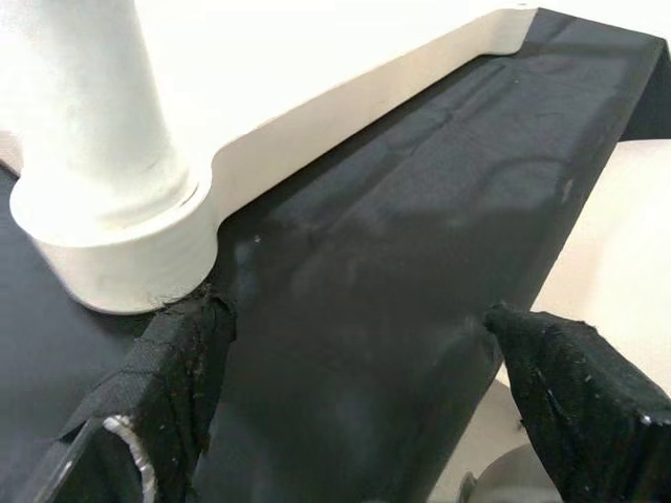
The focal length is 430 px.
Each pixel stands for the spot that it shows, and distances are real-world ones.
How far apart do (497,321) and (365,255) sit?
0.282ft

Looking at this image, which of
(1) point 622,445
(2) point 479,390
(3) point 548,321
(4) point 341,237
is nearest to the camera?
(1) point 622,445

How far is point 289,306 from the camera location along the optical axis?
0.524 ft

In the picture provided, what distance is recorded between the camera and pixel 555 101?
1.007ft

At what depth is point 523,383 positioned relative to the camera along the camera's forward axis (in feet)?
0.293

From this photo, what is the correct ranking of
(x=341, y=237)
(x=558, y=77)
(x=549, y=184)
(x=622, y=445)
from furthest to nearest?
(x=558, y=77) → (x=549, y=184) → (x=341, y=237) → (x=622, y=445)

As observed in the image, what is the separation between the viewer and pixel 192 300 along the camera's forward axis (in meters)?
0.091

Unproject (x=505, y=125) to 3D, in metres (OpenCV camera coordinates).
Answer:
(0.108, -0.083, 0.275)

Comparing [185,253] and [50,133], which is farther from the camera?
[185,253]

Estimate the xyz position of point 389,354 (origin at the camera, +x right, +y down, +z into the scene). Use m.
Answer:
(0.018, 0.037, 0.152)

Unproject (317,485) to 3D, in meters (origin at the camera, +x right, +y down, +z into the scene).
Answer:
(-0.006, 0.066, 0.119)

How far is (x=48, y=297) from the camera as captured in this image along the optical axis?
14.7 centimetres

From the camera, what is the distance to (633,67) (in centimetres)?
36.9

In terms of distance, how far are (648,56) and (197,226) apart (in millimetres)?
455

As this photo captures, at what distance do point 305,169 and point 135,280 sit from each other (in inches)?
4.34

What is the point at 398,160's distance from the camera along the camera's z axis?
23.3cm

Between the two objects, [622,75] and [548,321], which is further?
[622,75]

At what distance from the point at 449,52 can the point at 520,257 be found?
164 mm

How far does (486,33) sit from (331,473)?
323mm

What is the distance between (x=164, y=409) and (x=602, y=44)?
48.4 centimetres

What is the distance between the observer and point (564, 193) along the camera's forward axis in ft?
0.761

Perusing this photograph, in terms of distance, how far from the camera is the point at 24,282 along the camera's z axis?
0.150 metres
